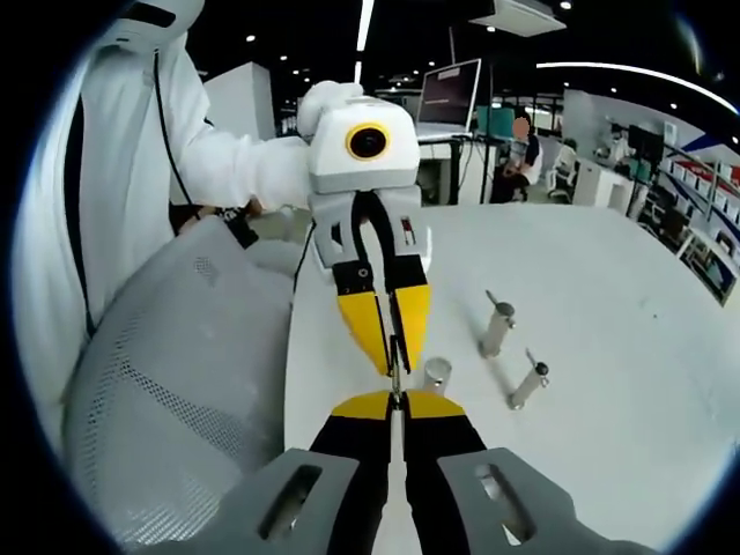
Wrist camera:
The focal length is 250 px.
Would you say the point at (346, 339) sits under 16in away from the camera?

Yes.

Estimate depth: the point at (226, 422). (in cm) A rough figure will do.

17cm.

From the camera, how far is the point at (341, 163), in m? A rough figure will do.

0.14m.

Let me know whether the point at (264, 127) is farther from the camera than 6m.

No.

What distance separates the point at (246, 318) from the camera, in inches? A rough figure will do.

10in.

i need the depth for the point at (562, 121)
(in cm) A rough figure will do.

338cm.

